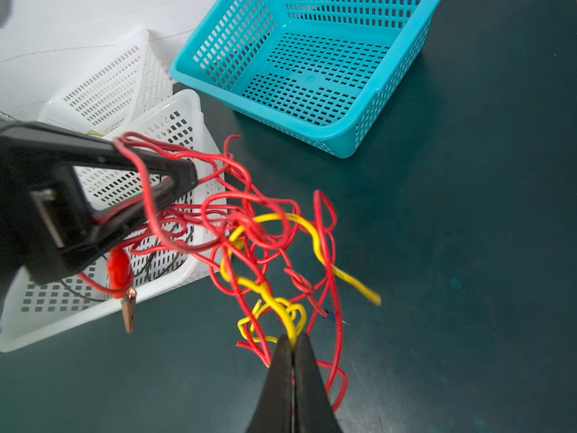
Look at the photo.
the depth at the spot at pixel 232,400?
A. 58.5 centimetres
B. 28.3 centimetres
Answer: B
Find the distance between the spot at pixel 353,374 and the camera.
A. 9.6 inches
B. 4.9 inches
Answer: A
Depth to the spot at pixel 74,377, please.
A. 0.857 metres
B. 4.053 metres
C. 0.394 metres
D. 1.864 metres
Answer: C
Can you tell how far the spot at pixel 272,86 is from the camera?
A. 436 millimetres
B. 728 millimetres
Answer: A
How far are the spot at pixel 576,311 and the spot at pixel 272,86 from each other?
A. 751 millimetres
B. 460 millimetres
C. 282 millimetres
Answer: B
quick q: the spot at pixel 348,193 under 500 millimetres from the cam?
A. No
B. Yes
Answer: B
